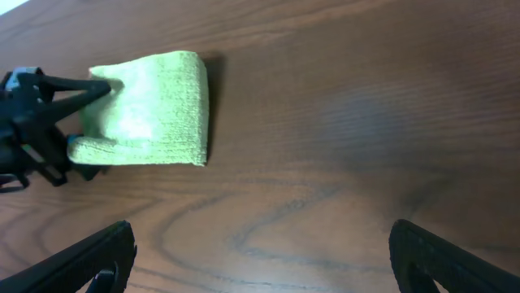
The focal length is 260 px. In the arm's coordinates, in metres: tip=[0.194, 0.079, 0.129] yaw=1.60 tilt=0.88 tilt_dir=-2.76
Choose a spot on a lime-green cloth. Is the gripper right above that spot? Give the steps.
Lime-green cloth: at (145, 122)
Going straight down, the gripper lands at: (325, 246)
Error right in the image ≈ -0.172 m
Error up in the image ≈ 0.125 m
Image right, in the arm's axes = (cos(yaw), sin(yaw)) = (cos(1.60), sin(1.60)) = (-0.029, 1.000)
Image up, in the arm's axes = (-sin(yaw), cos(yaw)) = (-1.000, -0.029)
Move = error right × image right + error up × image up = -0.172 × (-0.029, 1.000) + 0.125 × (-1.000, -0.029) = (-0.120, -0.176) m
Target = tip + move = (0.194, 0.079) + (-0.120, -0.176) = (0.074, -0.097) m
Length of the move = √((-0.120)² + (-0.176)²) = 0.213 m
Lined up (within 0.02 m)? 0.213 ≥ 0.02, so no
